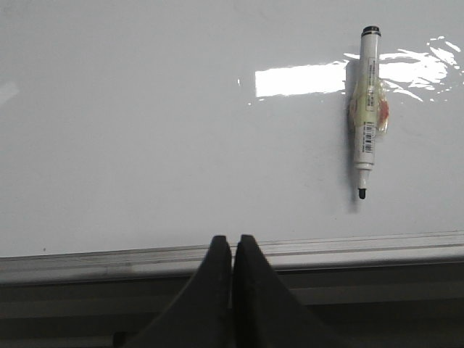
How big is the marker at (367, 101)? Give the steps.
Real span ~ 13.8 cm
Opposite edges: (359, 196), (374, 26)
Span in pixels = sqrt((374 - 359)**2 + (196 - 26)**2) = 171 px
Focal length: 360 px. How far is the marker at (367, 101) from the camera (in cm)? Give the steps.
Distance from the camera = focal length * real span / span in pixels = 360 * 13.8 / 171 = 29.1 cm
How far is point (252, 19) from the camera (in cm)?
32.4
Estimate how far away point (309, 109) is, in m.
0.300
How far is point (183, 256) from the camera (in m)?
0.266
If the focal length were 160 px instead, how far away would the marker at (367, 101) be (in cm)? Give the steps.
Distance from the camera = focal length * real span / span in pixels = 160 * 13.8 / 171 = 12.9 cm
